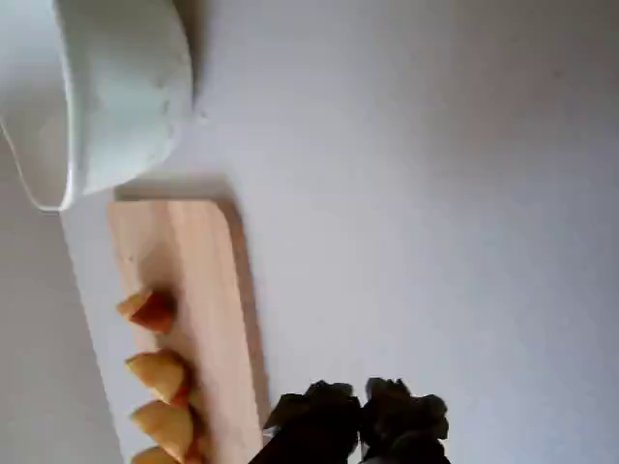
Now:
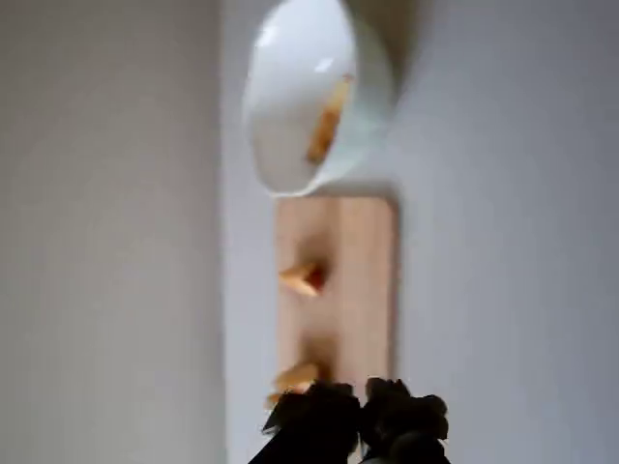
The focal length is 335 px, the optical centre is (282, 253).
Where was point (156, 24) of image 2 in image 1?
out of view
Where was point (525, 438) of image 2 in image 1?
out of view
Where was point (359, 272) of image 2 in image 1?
[205, 296]
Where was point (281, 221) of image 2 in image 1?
[117, 233]
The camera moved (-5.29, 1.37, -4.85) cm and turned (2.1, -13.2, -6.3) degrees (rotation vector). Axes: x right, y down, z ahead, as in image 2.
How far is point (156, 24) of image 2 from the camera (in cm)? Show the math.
Match in image 1: out of view, so can't triangulate
Estimated depth ≈ 35.3 cm
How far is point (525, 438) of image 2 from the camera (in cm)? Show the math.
Match in image 1: out of view, so can't triangulate
Estimated depth ≈ 16.0 cm
